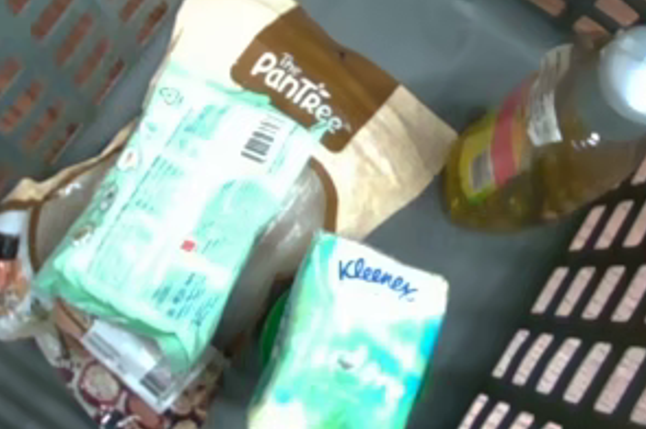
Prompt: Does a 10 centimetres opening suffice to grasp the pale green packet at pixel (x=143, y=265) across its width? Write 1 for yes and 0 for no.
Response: 1

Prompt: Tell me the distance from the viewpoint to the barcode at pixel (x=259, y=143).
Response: 31.9 centimetres.

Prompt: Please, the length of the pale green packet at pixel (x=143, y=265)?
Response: 11.8 centimetres.

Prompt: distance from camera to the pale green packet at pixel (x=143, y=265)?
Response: 29.8 centimetres.

